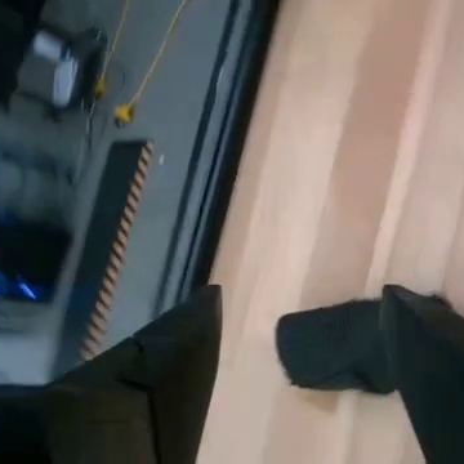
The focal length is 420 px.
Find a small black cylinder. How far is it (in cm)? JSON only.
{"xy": [334, 358], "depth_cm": 22.7}
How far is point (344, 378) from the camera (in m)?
0.224
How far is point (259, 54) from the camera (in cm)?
36.6
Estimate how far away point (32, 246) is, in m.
2.798
